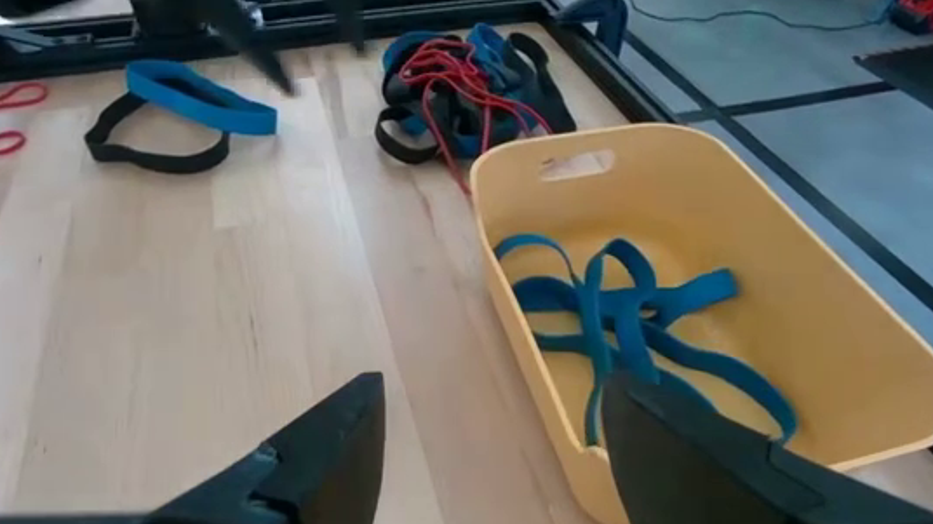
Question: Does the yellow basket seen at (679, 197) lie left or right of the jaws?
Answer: right

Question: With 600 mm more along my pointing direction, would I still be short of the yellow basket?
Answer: no

